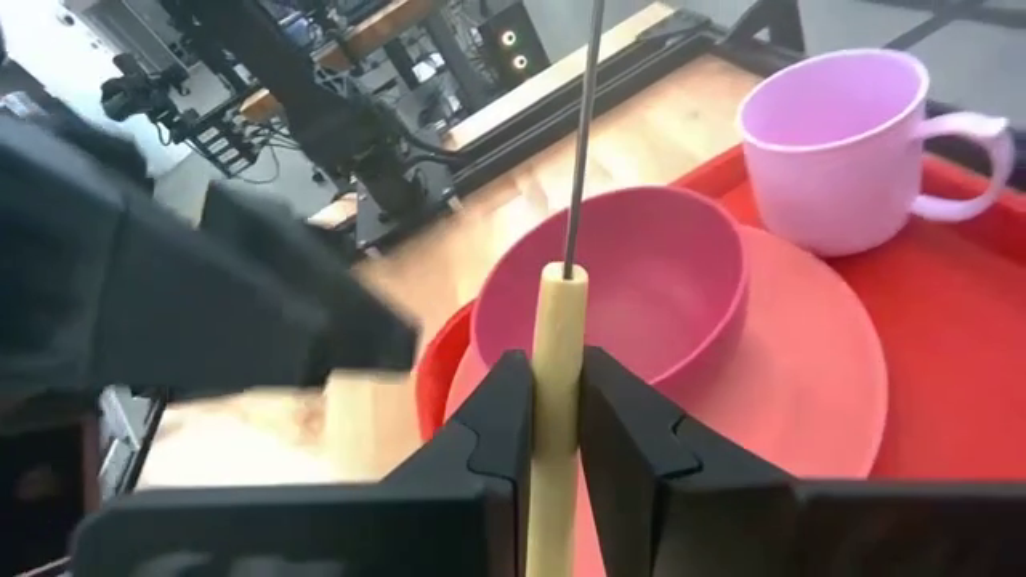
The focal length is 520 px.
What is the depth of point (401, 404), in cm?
40.7
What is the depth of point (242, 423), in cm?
48.9
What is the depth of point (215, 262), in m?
0.091
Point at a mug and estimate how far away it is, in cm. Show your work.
Location: (831, 117)
Opposite edges: (851, 50), (900, 229)
Size in the image = √((900 - 851)² + (229 - 50)²) = 186 px
Real size ≈ 10.2 cm
Depth = focal length × real size / size in the image = 520 × 10.2 / 186 = 28.5 cm
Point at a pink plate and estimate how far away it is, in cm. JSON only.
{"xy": [792, 399], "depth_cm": 26.1}
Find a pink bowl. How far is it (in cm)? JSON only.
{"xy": [661, 255], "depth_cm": 30.7}
